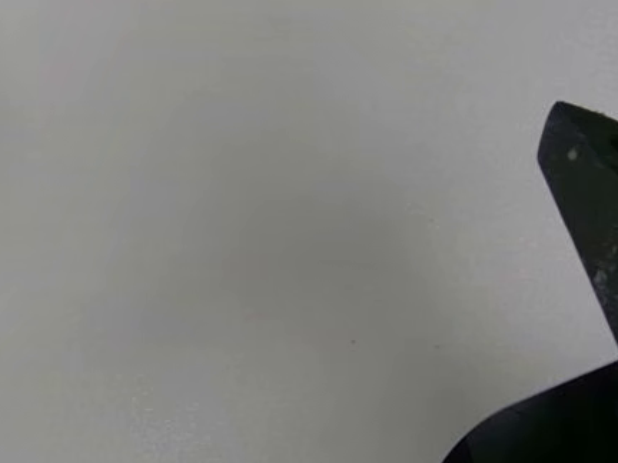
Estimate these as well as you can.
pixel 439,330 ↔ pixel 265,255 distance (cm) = 6
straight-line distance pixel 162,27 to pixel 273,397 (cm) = 11
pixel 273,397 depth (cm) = 27
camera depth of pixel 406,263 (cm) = 28
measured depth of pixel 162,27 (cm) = 26
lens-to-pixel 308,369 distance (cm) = 27
